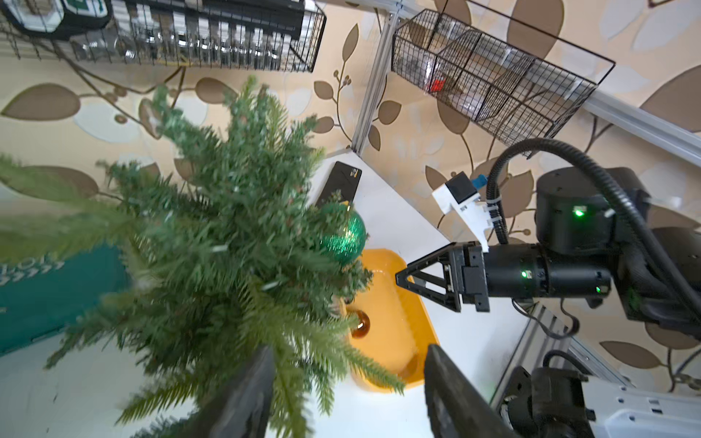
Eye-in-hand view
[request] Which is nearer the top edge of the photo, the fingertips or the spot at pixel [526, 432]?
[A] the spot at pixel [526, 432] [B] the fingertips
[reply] B
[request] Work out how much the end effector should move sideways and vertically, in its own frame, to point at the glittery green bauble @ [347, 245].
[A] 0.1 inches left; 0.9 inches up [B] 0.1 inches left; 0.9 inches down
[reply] B
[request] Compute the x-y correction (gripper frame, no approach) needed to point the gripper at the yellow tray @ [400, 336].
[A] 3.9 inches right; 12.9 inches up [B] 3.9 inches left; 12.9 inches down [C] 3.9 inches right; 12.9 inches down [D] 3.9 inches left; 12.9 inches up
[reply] C
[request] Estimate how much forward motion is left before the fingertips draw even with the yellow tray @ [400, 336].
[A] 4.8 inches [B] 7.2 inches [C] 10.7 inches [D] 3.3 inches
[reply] C
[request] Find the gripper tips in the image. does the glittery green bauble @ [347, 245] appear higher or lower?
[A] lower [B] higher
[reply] B
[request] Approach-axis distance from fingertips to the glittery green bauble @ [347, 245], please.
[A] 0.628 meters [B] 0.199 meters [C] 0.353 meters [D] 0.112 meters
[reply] D
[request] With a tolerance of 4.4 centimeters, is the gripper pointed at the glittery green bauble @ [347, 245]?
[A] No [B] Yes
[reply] B
